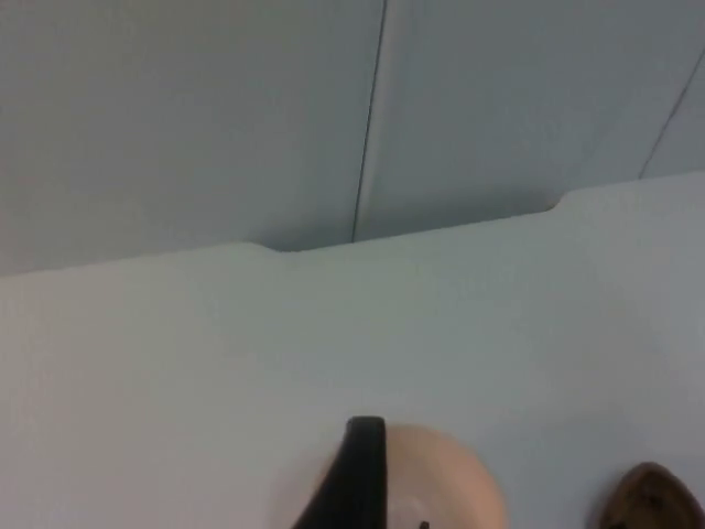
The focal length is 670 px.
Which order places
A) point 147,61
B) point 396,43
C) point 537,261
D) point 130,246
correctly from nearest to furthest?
1. point 147,61
2. point 396,43
3. point 130,246
4. point 537,261

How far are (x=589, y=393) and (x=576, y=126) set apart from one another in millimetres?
315

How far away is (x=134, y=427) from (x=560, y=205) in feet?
1.867

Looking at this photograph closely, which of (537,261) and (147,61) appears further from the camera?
(537,261)

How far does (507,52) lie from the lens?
667 millimetres

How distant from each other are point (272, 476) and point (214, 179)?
0.287 m

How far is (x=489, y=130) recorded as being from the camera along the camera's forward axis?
741mm

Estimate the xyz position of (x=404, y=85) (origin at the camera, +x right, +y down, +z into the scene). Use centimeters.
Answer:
(4.6, -18.4, 65.4)

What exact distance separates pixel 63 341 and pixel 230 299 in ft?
0.522

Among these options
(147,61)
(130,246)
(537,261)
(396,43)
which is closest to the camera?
(147,61)

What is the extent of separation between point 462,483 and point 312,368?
0.186 metres

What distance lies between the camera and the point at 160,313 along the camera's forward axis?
66.7 cm

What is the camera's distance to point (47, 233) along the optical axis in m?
0.641

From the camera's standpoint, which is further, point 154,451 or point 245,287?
point 245,287

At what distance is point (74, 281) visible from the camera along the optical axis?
2.239 ft

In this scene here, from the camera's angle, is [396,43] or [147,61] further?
[396,43]

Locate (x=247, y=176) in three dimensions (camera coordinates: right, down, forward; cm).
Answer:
(-10.9, -9.9, 67.2)

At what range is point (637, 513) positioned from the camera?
1.880 ft

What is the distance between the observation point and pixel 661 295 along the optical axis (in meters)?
0.765

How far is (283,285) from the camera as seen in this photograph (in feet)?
2.333

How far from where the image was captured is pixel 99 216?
2.123 feet

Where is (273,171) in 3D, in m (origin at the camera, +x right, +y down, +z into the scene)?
(-0.083, -0.106, 0.679)

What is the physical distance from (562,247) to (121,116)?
508 mm
